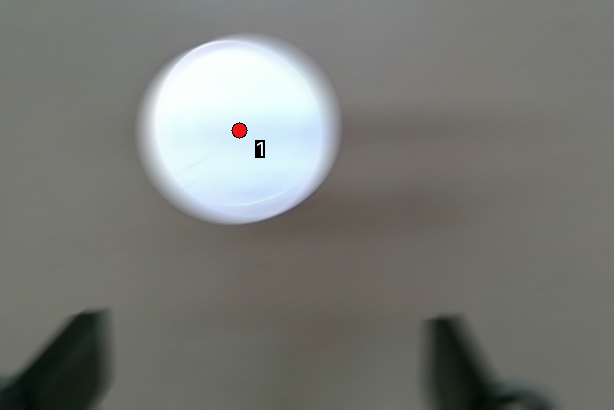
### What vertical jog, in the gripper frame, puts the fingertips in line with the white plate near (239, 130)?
up 12 mm

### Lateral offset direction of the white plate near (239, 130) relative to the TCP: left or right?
left

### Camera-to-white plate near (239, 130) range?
roughly 560 mm

